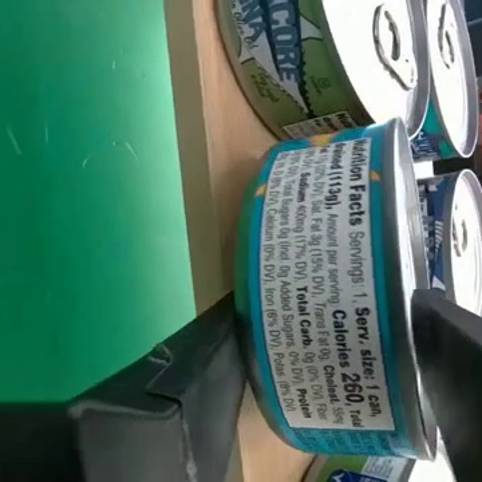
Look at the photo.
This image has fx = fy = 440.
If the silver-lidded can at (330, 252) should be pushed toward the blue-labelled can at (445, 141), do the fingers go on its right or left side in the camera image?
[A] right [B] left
B
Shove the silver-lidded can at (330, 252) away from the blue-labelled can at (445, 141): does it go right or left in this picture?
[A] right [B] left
B
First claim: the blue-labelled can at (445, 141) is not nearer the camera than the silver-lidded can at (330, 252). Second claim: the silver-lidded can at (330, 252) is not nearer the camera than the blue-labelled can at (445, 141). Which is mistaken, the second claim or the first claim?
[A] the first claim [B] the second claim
B
